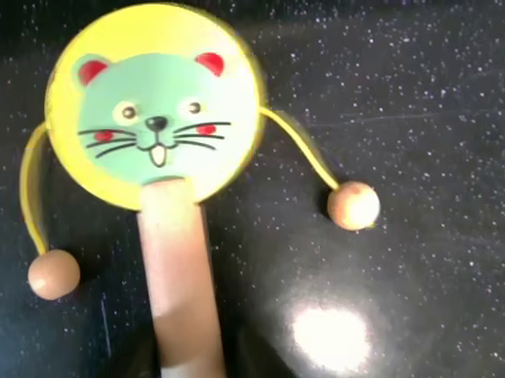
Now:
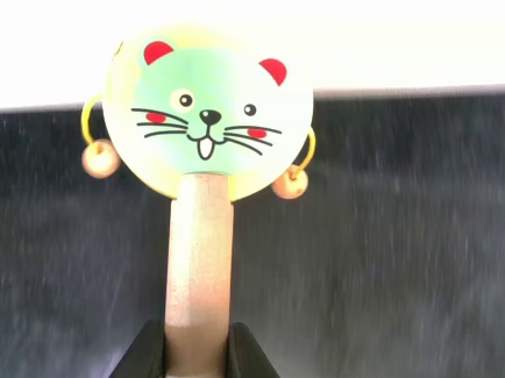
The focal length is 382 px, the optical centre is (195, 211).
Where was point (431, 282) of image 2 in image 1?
out of view
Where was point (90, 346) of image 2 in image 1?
out of view
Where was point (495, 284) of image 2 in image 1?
out of view
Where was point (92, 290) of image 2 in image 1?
out of view
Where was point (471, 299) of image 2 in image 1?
out of view
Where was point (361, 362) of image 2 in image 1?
out of view
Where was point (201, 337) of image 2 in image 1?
moved
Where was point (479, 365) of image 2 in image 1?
out of view
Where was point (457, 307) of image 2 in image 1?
out of view
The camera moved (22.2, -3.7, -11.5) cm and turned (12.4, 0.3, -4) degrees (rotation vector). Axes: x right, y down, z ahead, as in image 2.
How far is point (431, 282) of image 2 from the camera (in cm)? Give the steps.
Same point in image 1: out of view, so can't triangulate
Depth by eye ≈ 23.2 cm
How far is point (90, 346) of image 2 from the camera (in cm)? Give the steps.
Same point in image 1: out of view, so can't triangulate
Depth by eye ≈ 21.8 cm
